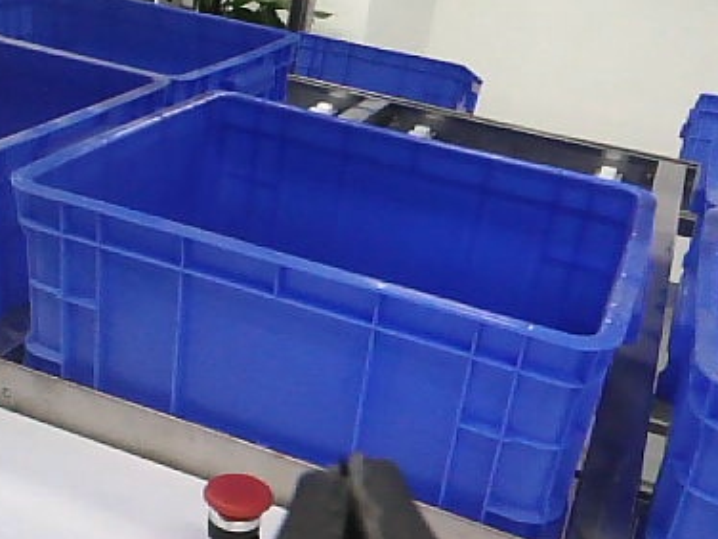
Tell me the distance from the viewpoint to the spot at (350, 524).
~4 inches.
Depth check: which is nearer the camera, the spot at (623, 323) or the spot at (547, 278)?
The spot at (623, 323).
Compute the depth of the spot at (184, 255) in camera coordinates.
~24 inches.
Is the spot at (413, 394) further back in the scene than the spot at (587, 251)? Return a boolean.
False
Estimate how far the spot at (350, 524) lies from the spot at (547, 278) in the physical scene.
~31 inches.
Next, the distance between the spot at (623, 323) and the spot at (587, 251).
~11 inches.
